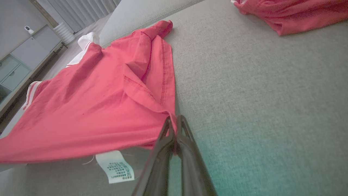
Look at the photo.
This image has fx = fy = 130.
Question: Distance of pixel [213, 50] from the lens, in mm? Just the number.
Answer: 199

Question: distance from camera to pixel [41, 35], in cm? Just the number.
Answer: 215.8

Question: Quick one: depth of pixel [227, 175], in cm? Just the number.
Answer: 12.3

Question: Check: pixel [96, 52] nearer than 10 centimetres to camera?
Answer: No

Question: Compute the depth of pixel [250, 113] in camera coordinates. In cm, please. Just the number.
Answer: 13.8

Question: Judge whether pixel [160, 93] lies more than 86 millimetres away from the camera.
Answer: Yes

